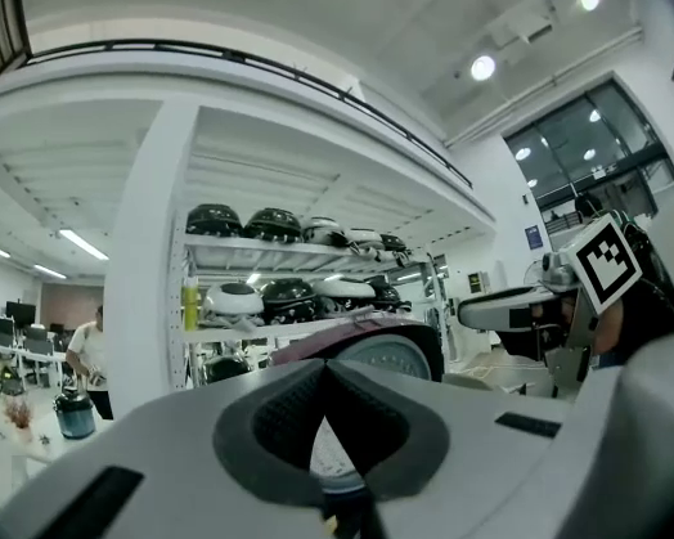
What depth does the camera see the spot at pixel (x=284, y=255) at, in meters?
The camera is 1.152 m from the spot at pixel (x=284, y=255).

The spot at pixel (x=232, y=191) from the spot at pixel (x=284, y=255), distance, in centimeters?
Looks like 143.2 cm.

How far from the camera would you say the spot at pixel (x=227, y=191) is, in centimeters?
Around 191.5 cm.

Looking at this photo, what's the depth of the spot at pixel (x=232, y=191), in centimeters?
Roughly 194.1 cm from the viewpoint.

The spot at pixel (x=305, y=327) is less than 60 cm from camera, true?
Nope.

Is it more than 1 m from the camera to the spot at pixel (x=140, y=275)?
Nope.

